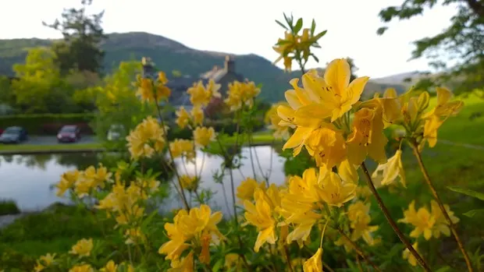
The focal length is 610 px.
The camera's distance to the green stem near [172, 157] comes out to 1.61 m.
